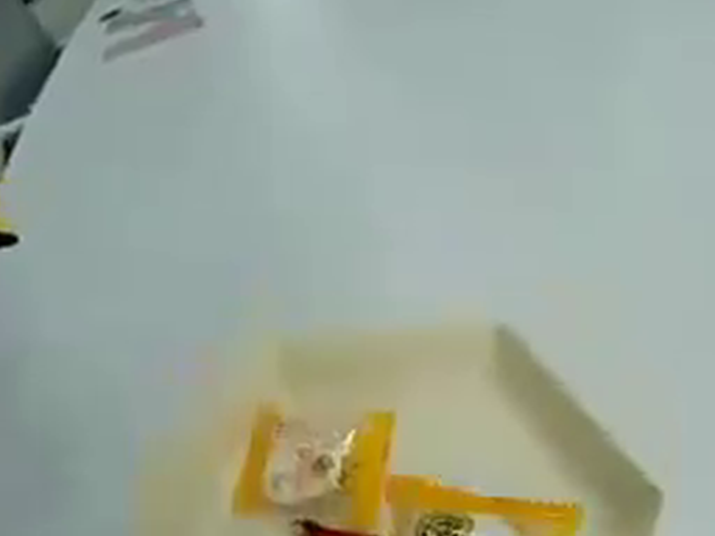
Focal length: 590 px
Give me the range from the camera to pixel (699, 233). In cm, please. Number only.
34.9
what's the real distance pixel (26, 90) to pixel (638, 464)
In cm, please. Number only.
149.5
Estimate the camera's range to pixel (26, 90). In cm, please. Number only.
124.5
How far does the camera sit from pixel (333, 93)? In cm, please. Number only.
53.7
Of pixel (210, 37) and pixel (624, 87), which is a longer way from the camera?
pixel (210, 37)
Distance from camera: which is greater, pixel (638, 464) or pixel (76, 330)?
pixel (76, 330)
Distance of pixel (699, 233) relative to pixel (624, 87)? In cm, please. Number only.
21.7
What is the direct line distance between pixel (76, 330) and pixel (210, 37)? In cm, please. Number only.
48.3
